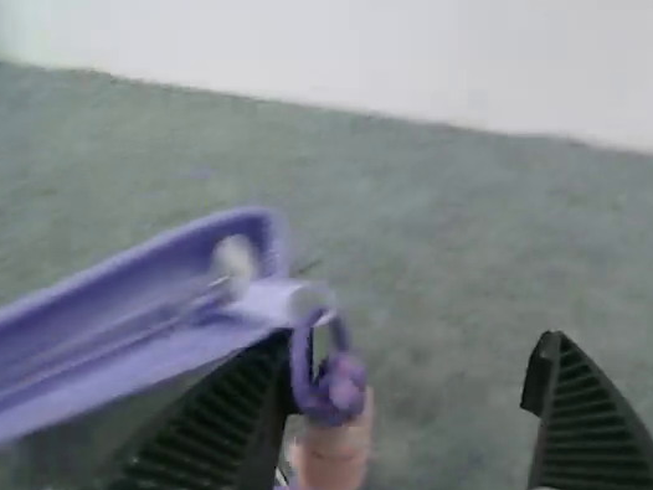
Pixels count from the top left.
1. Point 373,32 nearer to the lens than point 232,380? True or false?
False
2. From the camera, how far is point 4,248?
About 0.342 metres
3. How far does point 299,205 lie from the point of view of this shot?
About 0.381 metres
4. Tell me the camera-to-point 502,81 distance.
About 0.439 metres
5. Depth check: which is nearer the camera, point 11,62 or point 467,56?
Point 467,56
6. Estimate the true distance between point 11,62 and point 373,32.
About 0.332 metres
